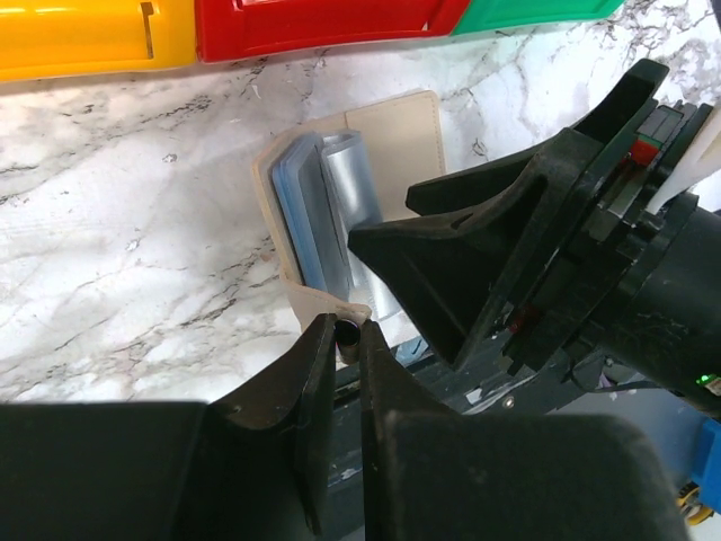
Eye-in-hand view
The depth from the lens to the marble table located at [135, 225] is 20.3 centimetres.
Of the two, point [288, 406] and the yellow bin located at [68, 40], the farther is the yellow bin located at [68, 40].
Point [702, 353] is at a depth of 12.9 centimetres.
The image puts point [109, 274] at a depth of 20.4 centimetres.
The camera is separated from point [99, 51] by 14.7 centimetres.
